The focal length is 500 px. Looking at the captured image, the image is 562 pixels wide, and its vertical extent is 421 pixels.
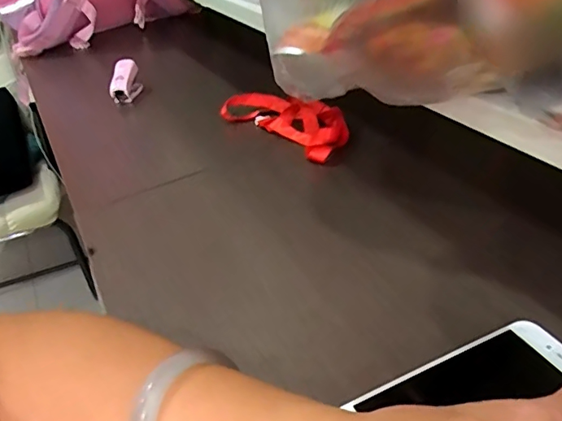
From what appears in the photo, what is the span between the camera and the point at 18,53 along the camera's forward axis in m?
0.848

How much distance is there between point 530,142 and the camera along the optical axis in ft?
0.726

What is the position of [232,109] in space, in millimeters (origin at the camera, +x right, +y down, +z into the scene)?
(-55, -113, 556)

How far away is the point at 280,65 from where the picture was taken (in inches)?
9.88

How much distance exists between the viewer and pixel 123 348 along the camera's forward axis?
0.793ft

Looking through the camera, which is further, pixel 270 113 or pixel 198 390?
pixel 270 113

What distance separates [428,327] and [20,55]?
84.6 cm

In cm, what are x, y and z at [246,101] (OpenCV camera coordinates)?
(-3.9, -12.3, 56.0)

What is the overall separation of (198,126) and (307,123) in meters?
0.295

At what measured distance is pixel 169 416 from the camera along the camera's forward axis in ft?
0.674

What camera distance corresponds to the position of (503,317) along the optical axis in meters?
0.300

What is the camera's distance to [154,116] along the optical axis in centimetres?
69.1

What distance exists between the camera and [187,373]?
0.721 ft

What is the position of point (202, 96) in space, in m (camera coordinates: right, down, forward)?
(-0.124, -0.181, 0.789)

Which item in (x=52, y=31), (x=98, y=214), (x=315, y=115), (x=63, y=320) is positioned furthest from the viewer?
(x=52, y=31)

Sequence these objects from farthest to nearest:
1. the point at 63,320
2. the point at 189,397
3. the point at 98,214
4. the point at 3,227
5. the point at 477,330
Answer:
1. the point at 3,227
2. the point at 98,214
3. the point at 477,330
4. the point at 63,320
5. the point at 189,397

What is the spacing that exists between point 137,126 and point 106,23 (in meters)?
0.342

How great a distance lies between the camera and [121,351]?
0.240m

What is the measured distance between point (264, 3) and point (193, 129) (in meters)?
0.530

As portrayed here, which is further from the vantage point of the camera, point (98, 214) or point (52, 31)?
point (52, 31)

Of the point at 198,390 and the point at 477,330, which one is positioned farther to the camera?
the point at 477,330

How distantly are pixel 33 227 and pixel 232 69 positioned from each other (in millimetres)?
745

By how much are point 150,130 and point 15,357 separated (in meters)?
0.493
